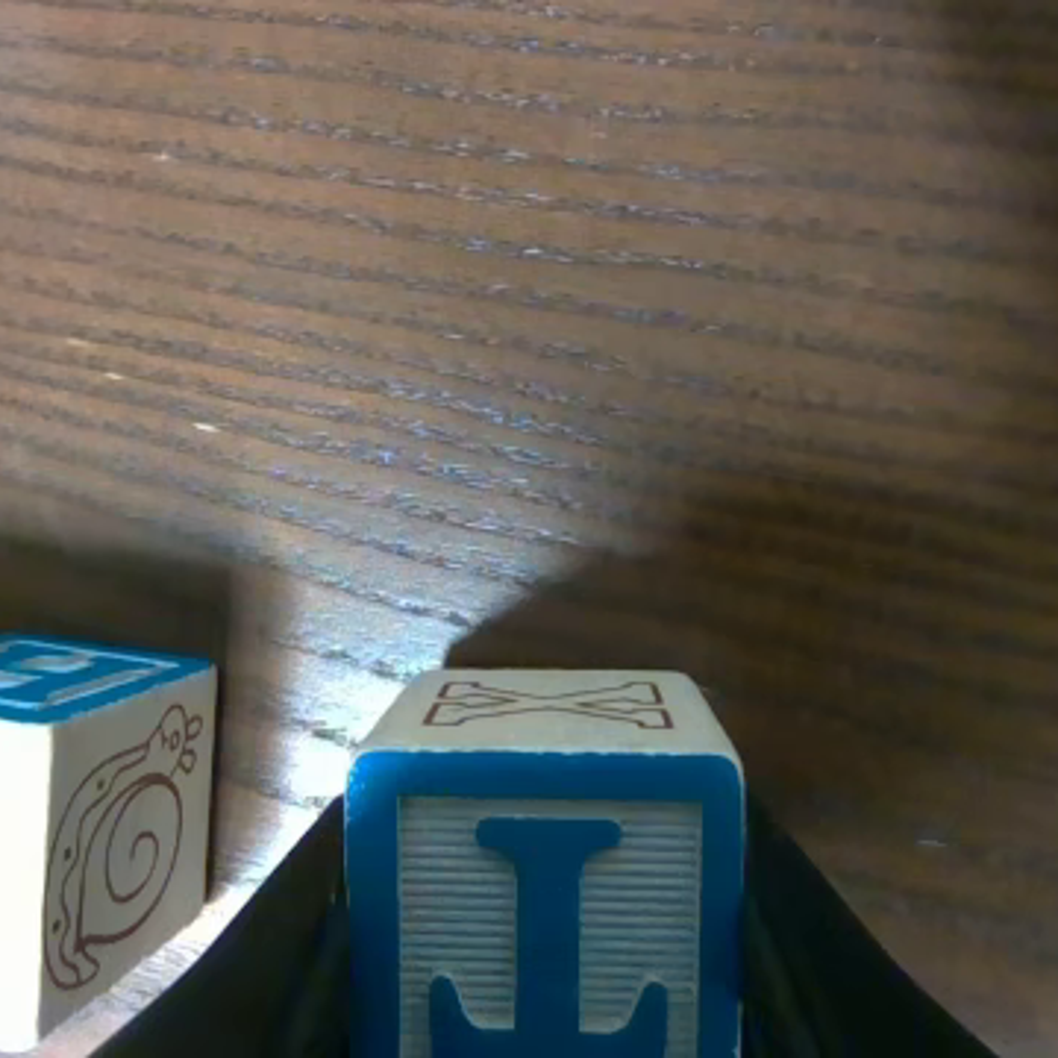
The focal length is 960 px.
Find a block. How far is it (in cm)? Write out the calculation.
Position in the image: (548, 789)
Endpoints: (345, 864), (742, 864)
Size in the image = 742 − 345 = 397 px
Physical size ≈ 3.1 cm
Depth = focal length × physical size ÷ size in the image = 960 × 3.1 ÷ 397 = 7.5 cm
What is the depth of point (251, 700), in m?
0.11
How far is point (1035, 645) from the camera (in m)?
0.09
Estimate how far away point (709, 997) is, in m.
0.07
